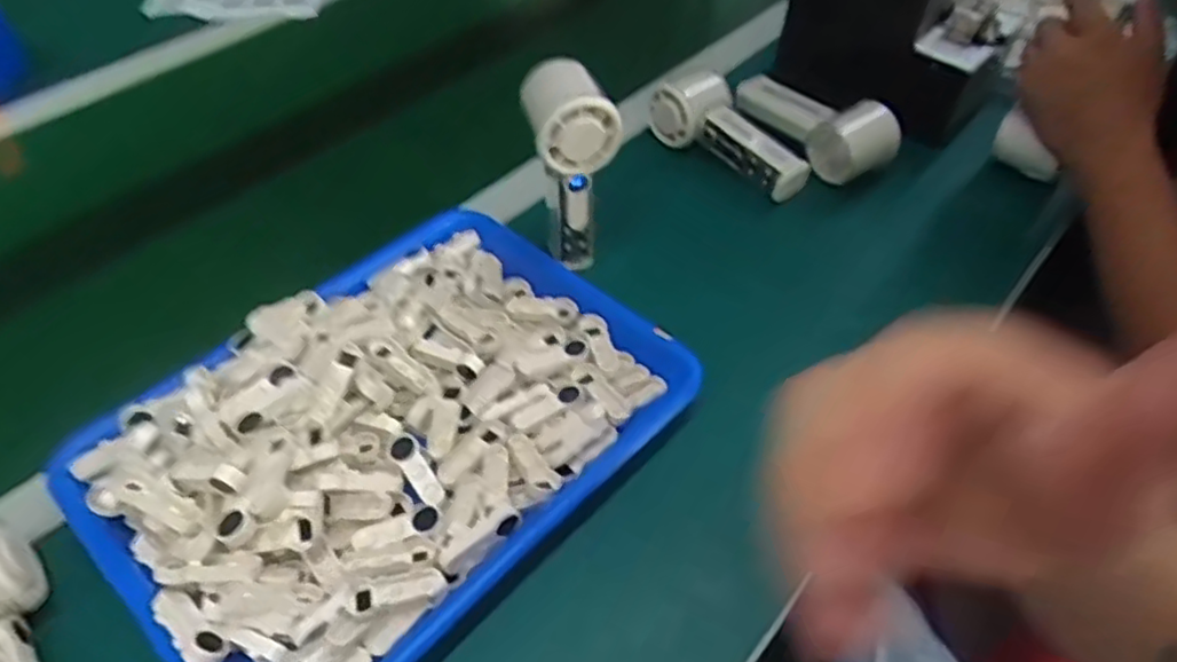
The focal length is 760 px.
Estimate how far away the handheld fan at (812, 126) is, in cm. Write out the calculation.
Edge pixels: (735, 103), (901, 142)
Real span ~ 15.8 cm
Apparent span = sqrt((901 - 735)**2 + (142 - 103)**2) = 171 px
Depth = focal length * real span / apparent span = 760 * 15.8 / 171 = 70.2 cm
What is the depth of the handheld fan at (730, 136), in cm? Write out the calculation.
Edge pixels: (666, 83), (785, 201)
Real span ~ 14.9 cm
Apparent span = sqrt((785 - 666)**2 + (201 - 83)**2) = 168 px
Depth = focal length * real span / apparent span = 760 * 14.9 / 168 = 67.4 cm
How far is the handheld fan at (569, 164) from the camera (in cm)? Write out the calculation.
Edge pixels: (549, 58), (591, 265)
Real span ~ 15.3 cm
Apparent span = sqrt((591 - 549)**2 + (265 - 58)**2) = 211 px
Depth = focal length * real span / apparent span = 760 * 15.3 / 211 = 55.1 cm
